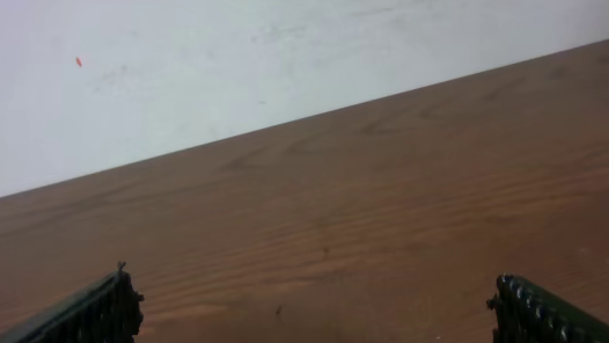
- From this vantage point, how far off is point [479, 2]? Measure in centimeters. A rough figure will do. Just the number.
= 59
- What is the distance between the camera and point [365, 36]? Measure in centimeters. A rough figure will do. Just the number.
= 57
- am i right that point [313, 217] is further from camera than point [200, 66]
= No.
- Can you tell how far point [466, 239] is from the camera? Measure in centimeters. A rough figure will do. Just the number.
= 33
